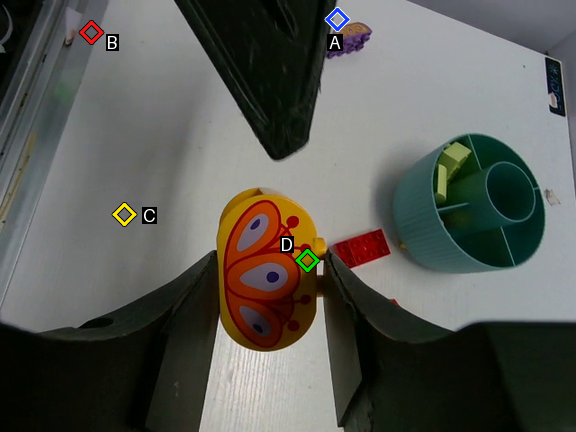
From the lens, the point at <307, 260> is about 5.4 inches away.
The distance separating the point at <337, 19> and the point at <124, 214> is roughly 15.3 inches.
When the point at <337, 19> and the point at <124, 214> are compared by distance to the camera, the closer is the point at <124, 214>.
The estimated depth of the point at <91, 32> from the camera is 15.3 inches.
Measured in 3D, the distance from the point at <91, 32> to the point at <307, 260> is 16.0 inches.
